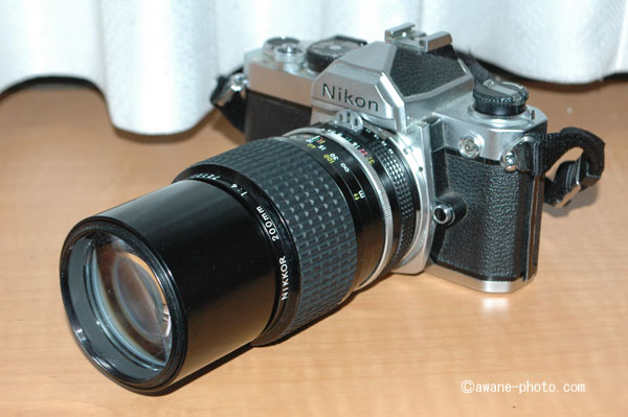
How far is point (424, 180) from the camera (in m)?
0.547
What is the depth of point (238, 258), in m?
0.477
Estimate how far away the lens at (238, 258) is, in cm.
51.0
